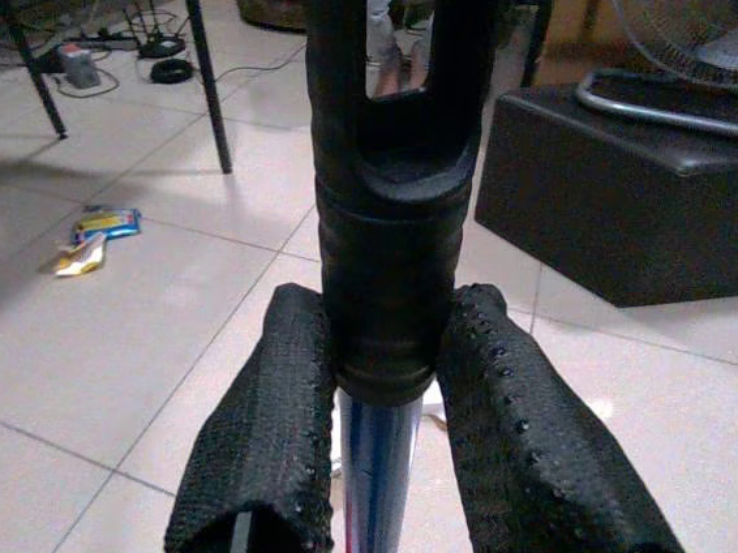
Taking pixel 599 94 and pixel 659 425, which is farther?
pixel 599 94

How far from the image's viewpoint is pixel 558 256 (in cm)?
107.5

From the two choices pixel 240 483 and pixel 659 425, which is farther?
pixel 659 425

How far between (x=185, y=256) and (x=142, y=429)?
0.41 meters

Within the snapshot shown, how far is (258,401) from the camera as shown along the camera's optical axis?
0.07 meters

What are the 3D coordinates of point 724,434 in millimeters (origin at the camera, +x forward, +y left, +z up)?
(824, -543, -242)

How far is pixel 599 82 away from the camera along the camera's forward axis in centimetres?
102.5

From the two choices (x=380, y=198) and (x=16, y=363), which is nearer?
(x=380, y=198)

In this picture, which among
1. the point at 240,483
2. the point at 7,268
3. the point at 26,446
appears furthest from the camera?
the point at 7,268

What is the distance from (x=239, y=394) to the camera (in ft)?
0.22

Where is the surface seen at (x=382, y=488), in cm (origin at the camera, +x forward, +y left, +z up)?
(13.0, -0.3, -5.2)

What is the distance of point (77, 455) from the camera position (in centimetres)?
77.7

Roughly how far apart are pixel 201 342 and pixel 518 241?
68.1 cm

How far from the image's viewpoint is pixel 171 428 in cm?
81.2

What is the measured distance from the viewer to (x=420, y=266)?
3.16 inches

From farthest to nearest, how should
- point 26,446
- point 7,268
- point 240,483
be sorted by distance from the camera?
1. point 7,268
2. point 26,446
3. point 240,483

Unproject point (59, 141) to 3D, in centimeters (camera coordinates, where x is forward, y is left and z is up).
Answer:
(147.1, 88.8, 38.8)

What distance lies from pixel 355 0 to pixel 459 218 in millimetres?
34

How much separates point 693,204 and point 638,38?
0.981ft

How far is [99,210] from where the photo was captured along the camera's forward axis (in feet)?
4.01

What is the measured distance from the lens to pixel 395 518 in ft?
0.47

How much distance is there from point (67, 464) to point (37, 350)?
0.837 ft

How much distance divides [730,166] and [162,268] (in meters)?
1.04
